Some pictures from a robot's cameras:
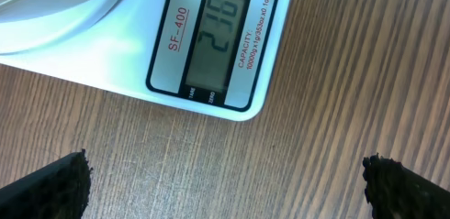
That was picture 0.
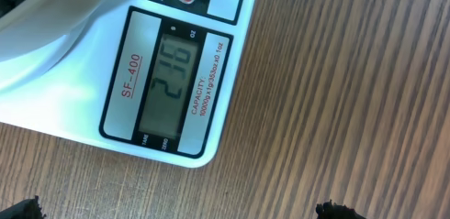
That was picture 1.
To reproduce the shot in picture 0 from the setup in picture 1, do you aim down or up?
down
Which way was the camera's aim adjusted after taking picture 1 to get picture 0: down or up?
down
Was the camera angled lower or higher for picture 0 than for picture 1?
lower
